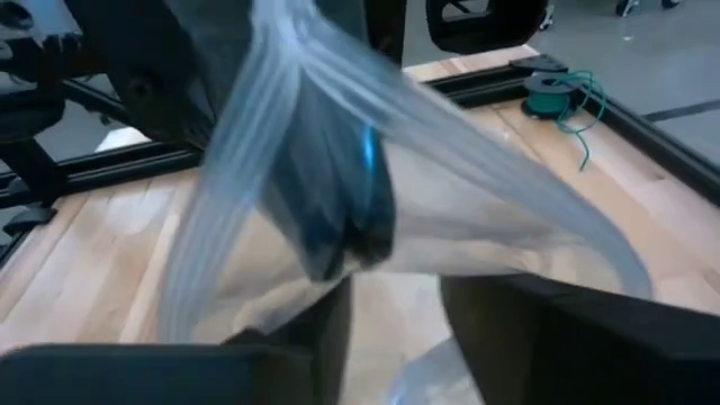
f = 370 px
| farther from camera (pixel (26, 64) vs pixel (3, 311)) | Pixel (3, 311) |
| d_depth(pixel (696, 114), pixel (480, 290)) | 1532 millimeters |
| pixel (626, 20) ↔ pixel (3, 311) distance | 3379 millimeters |
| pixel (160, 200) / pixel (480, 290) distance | 475 millimeters |
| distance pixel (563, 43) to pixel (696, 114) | 1060 millimeters |
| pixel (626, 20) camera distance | 2514 millimeters |
